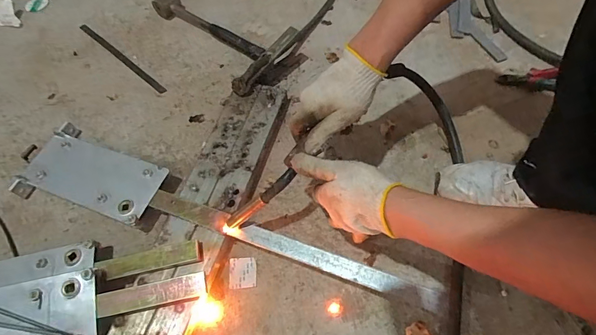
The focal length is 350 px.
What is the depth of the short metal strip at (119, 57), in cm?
75.9
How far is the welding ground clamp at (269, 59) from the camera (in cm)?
68.6
